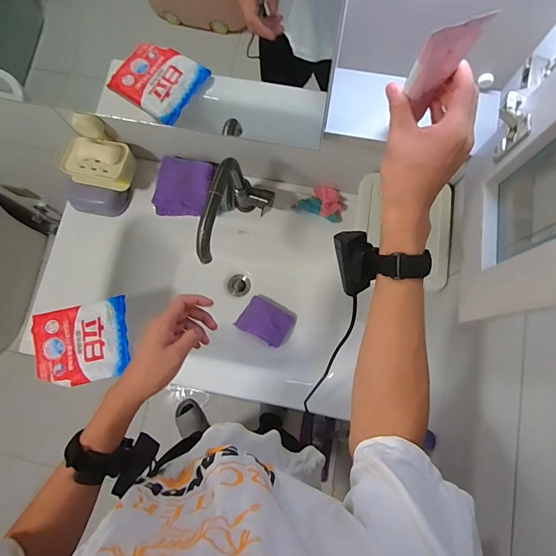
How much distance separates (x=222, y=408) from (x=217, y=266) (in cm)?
76.7

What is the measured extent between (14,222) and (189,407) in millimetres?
950

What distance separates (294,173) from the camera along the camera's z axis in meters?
0.825

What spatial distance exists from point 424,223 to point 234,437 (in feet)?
1.583

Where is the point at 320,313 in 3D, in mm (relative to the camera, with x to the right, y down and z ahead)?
(97, 81, 868)

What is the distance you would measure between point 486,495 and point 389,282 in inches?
11.05

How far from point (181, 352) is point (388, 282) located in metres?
0.252

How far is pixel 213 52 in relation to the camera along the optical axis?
196.7cm

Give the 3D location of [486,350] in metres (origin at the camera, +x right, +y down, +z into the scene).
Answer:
(0.272, 0.095, 0.494)

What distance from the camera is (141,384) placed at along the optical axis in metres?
0.426

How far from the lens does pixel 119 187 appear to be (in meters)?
0.821

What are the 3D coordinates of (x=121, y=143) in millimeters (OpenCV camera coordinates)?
(-326, -280, 792)

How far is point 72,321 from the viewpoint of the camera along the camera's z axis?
78.7cm

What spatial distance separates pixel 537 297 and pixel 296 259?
0.605 metres

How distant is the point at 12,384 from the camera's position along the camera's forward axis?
72.92 inches

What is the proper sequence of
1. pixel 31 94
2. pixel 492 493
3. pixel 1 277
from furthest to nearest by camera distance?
pixel 31 94
pixel 1 277
pixel 492 493

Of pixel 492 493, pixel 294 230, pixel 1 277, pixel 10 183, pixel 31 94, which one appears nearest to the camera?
pixel 492 493

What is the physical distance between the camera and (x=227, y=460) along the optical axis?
42.4 cm

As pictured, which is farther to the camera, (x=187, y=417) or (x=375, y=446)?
(x=187, y=417)

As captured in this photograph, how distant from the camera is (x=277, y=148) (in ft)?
2.598

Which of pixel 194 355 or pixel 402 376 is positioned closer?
pixel 402 376

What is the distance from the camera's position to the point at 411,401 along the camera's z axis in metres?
0.384

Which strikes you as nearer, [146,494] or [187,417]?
[146,494]
